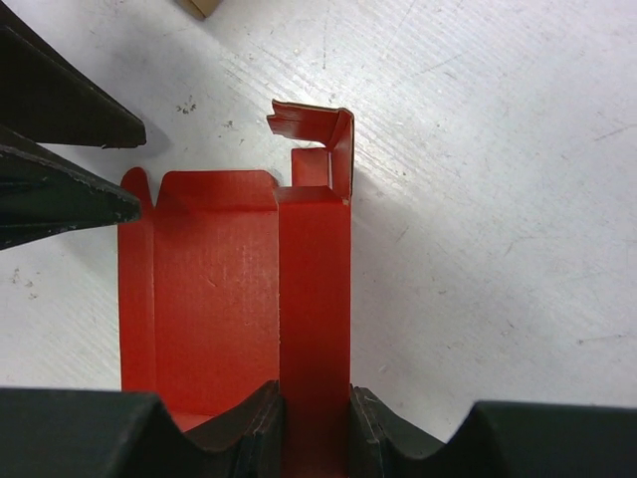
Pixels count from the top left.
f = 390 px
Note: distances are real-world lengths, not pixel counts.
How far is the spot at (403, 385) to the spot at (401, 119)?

Approx. 13.2 cm.

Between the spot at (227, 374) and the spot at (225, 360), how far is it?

Approx. 0.8 cm.

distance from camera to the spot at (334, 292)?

Approx. 11.5 cm.

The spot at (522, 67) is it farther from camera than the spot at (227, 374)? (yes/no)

No.

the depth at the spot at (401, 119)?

Approx. 18.8 cm.

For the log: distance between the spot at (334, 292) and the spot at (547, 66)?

Approx. 15.0 cm.

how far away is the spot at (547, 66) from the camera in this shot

Approx. 17.6 cm.

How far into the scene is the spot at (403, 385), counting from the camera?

Approx. 19.8 cm.

